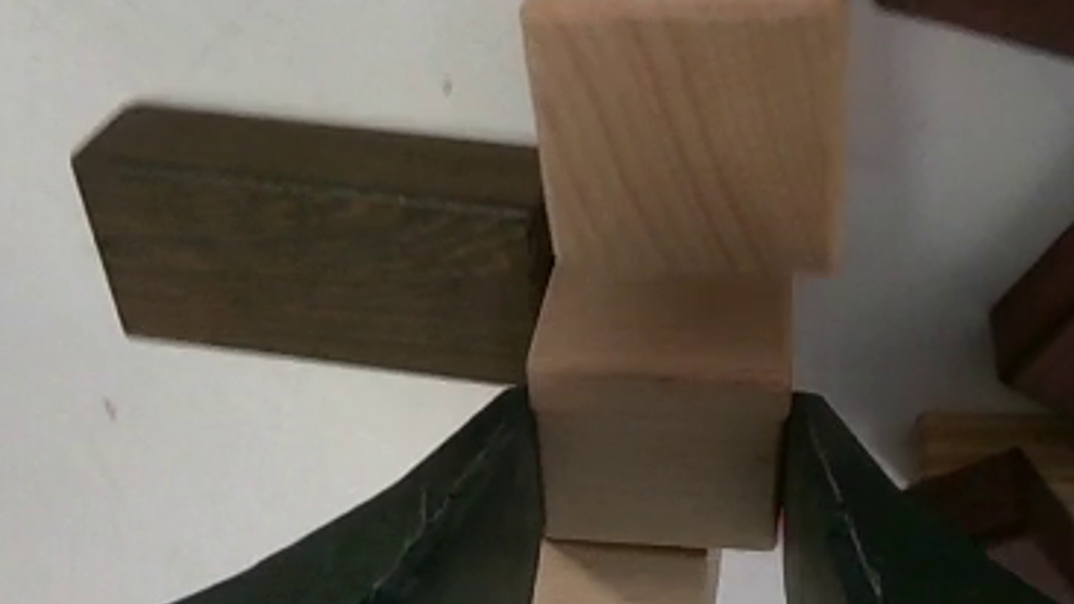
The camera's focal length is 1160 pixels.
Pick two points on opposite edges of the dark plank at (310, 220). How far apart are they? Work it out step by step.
True size: about 3.2 cm
Edge pixels: (295, 358), (322, 125)
Apparent size = sqrt((322 - 295)^2 + (358 - 125)^2) = 235 px
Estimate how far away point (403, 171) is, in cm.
14.2
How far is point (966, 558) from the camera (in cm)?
9.0
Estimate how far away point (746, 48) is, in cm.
10.4
